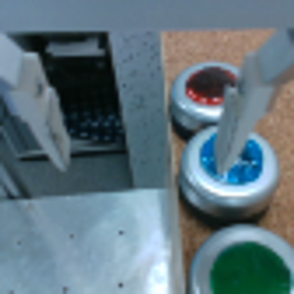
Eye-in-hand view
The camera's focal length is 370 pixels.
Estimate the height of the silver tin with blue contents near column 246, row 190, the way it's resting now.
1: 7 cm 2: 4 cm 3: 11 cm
2

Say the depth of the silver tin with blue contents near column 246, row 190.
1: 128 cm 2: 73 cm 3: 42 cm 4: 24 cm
4

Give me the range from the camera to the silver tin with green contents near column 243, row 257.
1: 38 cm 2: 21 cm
2

